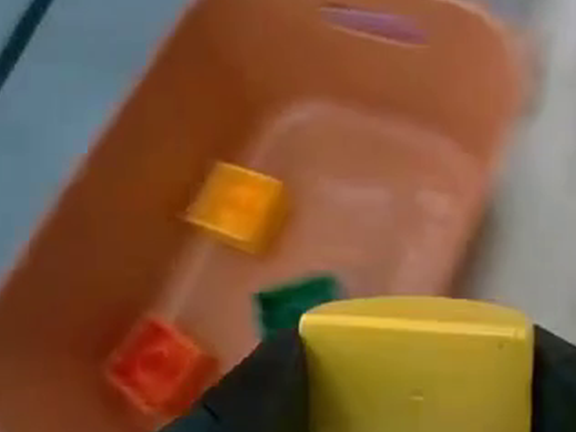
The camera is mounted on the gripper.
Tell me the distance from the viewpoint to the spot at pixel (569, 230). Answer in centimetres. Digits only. 24.2
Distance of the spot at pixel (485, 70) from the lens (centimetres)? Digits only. 21.8
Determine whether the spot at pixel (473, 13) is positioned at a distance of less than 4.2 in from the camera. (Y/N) N
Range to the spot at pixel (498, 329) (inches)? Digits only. 3.4
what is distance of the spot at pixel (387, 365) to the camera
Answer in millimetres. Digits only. 90
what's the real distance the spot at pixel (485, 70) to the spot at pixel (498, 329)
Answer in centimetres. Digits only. 15.6
